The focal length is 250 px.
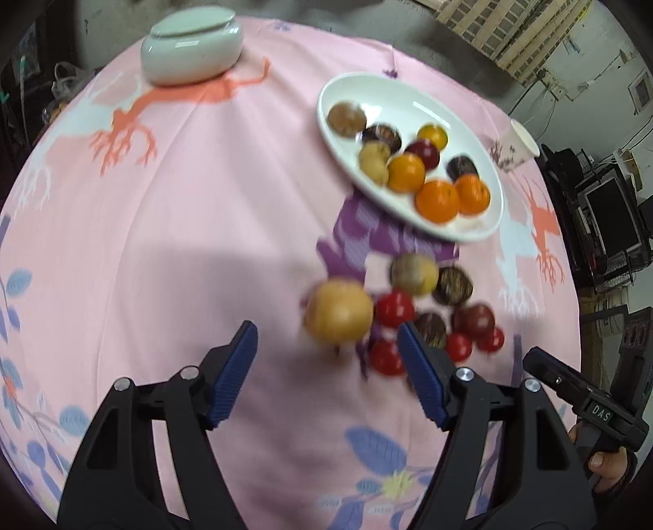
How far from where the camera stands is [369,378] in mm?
173

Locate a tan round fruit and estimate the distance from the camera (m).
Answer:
(338, 312), 0.154 m

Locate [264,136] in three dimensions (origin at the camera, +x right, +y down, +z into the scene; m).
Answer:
(-0.059, -0.118, 0.215)

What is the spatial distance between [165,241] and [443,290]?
0.23m

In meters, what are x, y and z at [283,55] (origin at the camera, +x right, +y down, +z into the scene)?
(-0.061, -0.290, 0.265)

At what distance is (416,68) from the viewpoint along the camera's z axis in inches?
14.70

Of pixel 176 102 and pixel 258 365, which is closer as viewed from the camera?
pixel 258 365

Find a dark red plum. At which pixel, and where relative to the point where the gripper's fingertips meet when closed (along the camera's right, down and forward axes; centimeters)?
(424, 150), offset (9.8, -14.4, 9.0)

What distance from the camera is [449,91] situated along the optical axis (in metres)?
0.38

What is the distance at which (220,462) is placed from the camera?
4.71 inches

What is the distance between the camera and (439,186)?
0.21 m

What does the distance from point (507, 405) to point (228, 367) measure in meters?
0.10

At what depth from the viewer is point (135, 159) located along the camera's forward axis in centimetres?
16.7

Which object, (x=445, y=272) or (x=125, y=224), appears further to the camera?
(x=445, y=272)

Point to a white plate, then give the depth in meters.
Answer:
[481, 234], 0.215 meters

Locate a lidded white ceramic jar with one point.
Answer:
[192, 45]

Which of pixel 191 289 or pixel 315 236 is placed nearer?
pixel 191 289

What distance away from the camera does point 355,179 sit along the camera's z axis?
8.09 inches

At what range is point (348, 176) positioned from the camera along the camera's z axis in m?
0.23

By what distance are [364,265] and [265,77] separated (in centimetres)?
26.3

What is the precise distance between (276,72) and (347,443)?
0.40 meters
